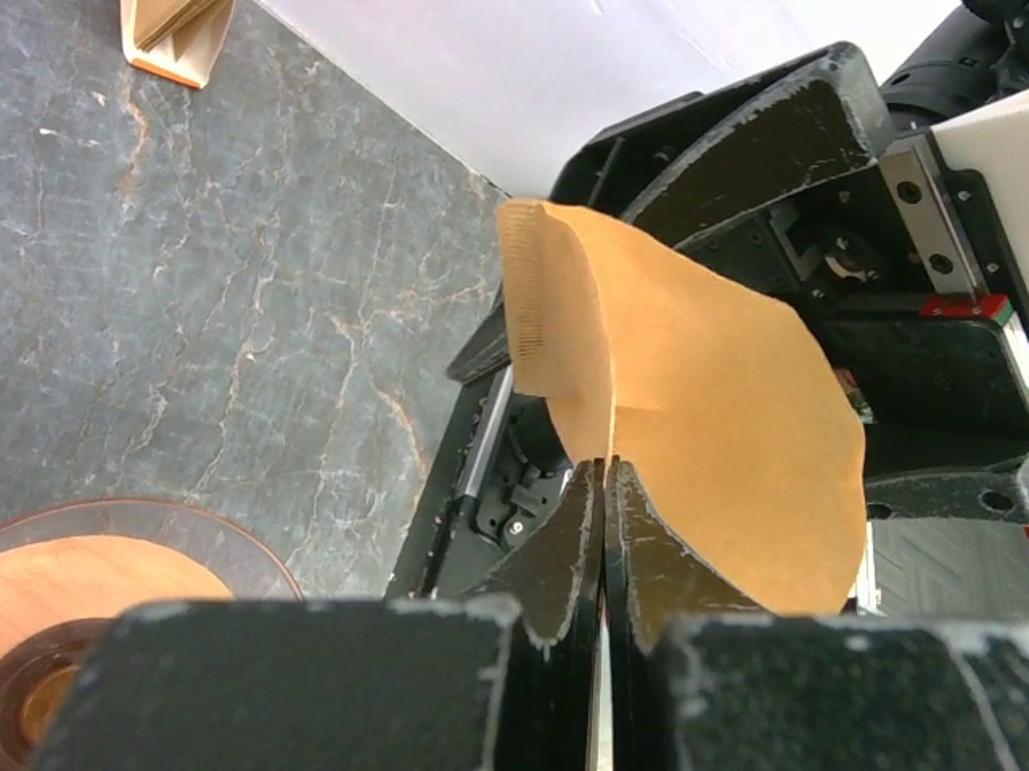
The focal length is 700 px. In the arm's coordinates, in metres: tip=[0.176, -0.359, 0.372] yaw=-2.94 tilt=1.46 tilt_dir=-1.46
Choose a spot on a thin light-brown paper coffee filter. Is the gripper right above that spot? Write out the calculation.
Thin light-brown paper coffee filter: pixel (676, 368)
Going straight down, the gripper lands at: (199, 681)
Offset right in the picture ≈ 0.009 m
Offset up in the picture ≈ 0.023 m
Picture right, in the arm's axes = (cos(yaw), sin(yaw)) = (cos(-2.94), sin(-2.94)) = (-0.980, -0.200)
Picture up, in the arm's axes = (-sin(yaw), cos(yaw)) = (0.200, -0.980)
Move = offset right × picture right + offset up × picture up = 0.009 × (-0.980, -0.200) + 0.023 × (0.200, -0.980) = (-0.004, -0.024) m
Goal = tip + move = (0.176, -0.359) + (-0.004, -0.024) = (0.172, -0.383) m
Distance to move = √((-0.004)² + (-0.024)²) = 0.024 m
Lined up (within 0.02 m)? 0.024 ≥ 0.02, so no
